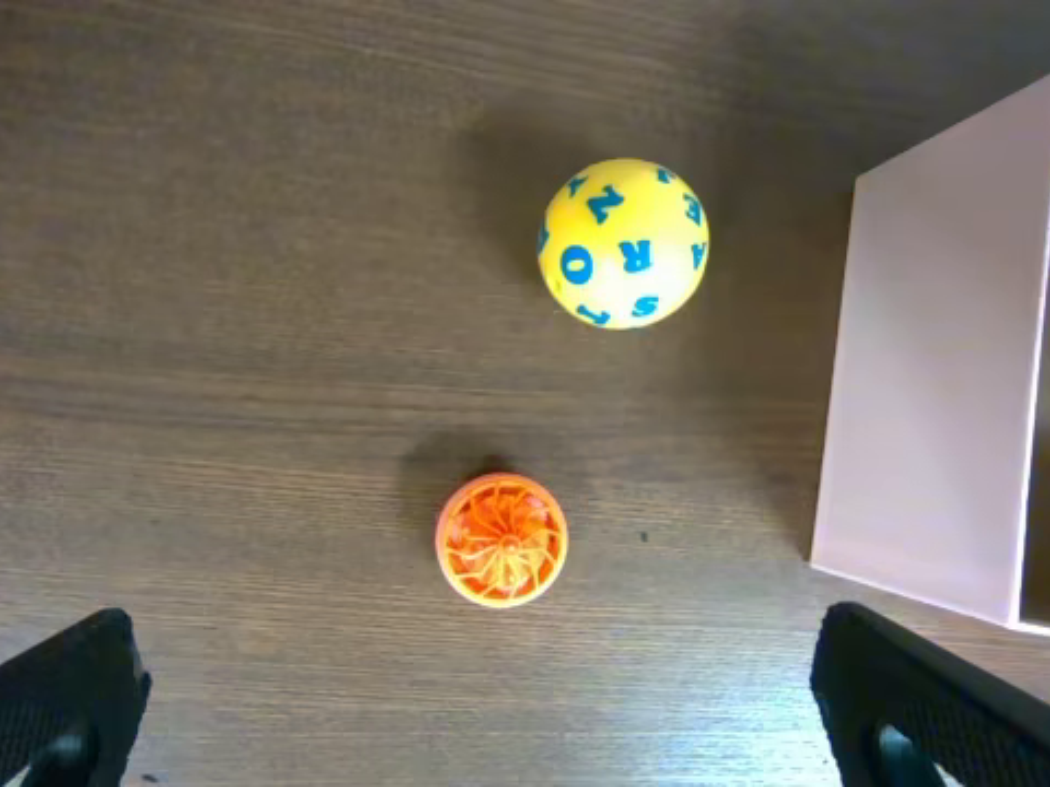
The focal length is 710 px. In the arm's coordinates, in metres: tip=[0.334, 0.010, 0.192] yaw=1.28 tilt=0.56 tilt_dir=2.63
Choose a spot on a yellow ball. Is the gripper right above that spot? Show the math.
Yellow ball: pixel (622, 241)
Spot straight below the gripper: (415, 516)
Offset right in the picture ≈ 0.069 m
Offset up in the picture ≈ 0.102 m
Picture right, in the arm's axes = (cos(yaw), sin(yaw)) = (cos(1.28), sin(1.28)) = (0.287, 0.958)
Picture up, in the arm's axes = (-sin(yaw), cos(yaw)) = (-0.958, 0.287)
Move = offset right · picture right + offset up · picture up = 0.069 · (0.287, 0.958) + 0.102 · (-0.958, 0.287) = (-0.078, 0.095) m
Target = tip + move = (0.334, 0.010) + (-0.078, 0.095) = (0.256, 0.105) m
Length of the move = √((-0.078)² + 0.095²) = 0.123 m
Lined up (within 0.02 m)? 0.123 ≥ 0.02, so no
